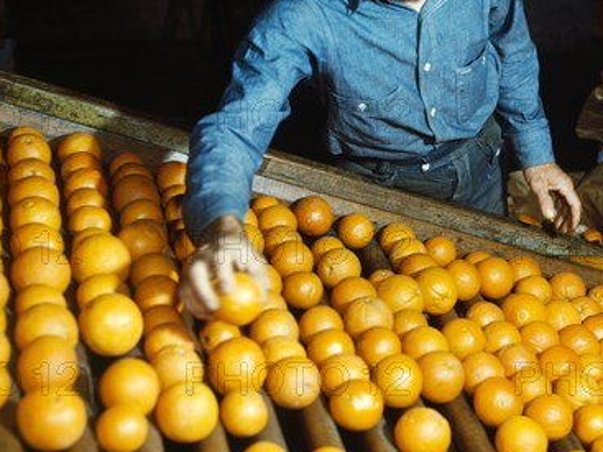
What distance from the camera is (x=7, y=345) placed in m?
2.19

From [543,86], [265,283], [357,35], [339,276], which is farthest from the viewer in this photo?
[543,86]

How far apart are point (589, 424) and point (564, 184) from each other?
1.34m

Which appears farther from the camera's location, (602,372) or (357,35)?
(357,35)

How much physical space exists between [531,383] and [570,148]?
4803 mm

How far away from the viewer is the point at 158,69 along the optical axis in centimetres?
729

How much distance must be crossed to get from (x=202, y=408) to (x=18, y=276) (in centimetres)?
63

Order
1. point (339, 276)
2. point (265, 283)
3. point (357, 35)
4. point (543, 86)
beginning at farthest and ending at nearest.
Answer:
point (543, 86) > point (357, 35) > point (339, 276) > point (265, 283)

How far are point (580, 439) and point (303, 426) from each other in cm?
70

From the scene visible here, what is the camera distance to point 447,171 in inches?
144

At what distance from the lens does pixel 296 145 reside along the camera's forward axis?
22.5ft

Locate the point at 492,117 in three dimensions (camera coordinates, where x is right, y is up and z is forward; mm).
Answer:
(764, 434, 3922)

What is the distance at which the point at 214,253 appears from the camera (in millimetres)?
2245

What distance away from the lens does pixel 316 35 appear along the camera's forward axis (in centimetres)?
321

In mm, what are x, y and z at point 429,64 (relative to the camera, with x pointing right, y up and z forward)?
(439, 552, 3359)

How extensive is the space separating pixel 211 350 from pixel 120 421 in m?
0.35

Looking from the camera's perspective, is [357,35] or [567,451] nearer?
[567,451]

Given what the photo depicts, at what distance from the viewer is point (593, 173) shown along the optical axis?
4.60 metres

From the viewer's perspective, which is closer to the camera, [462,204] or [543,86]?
[462,204]

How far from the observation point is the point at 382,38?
330cm

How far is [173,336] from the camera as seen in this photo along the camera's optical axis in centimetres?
232

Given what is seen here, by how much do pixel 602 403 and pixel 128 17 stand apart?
610 cm

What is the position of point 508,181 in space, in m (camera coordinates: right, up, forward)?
(1.04, 0.22, 4.93)
